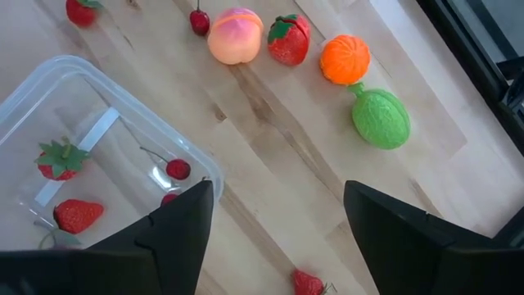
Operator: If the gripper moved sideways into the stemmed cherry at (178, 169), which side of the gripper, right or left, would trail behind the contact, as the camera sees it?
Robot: right
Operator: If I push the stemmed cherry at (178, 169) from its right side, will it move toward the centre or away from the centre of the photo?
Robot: away from the centre
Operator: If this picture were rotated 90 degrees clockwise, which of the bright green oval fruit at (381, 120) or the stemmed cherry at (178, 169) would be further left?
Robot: the stemmed cherry
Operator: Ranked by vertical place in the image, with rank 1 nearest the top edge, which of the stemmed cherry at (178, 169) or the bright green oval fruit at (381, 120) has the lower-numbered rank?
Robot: the bright green oval fruit
